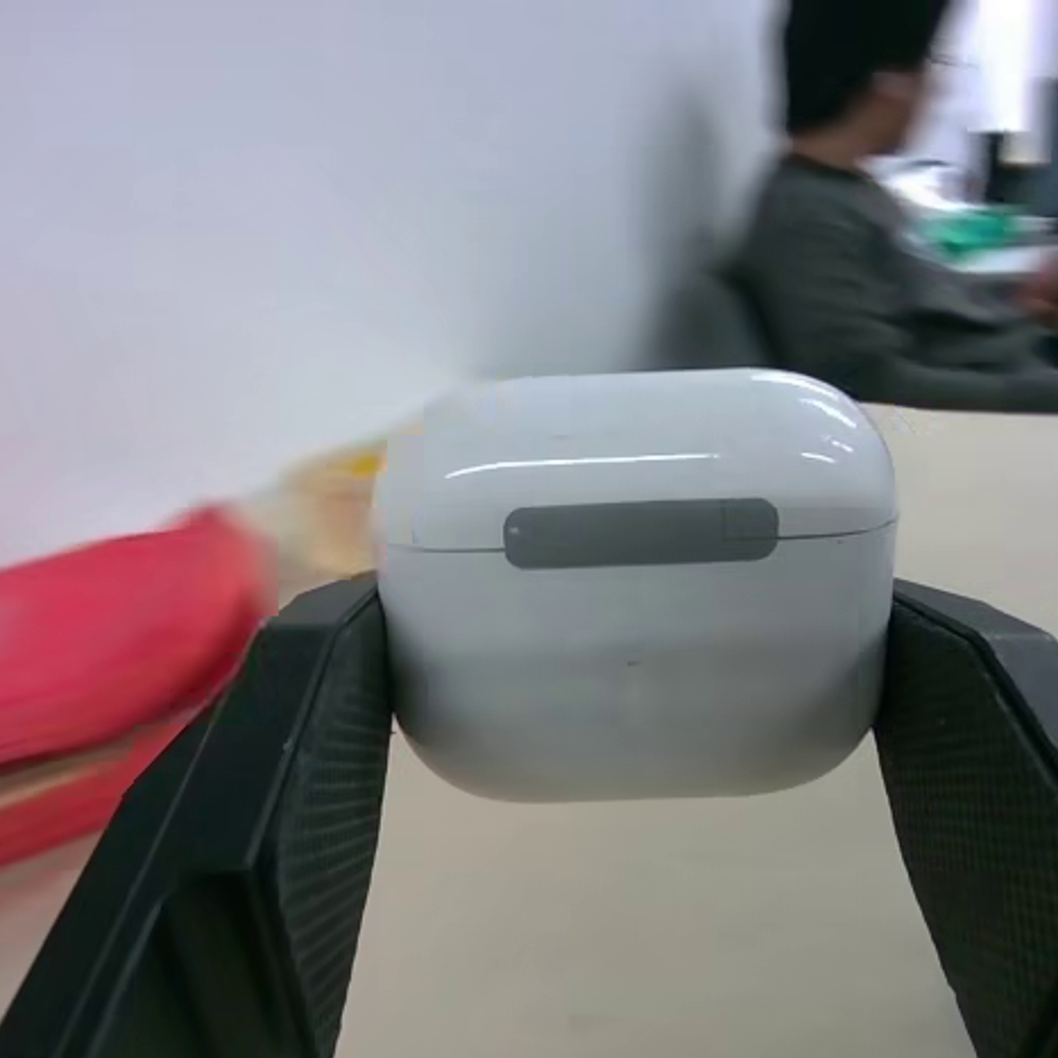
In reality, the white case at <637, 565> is 4.9 centimetres wide.
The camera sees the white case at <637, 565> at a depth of 8.2 centimetres.
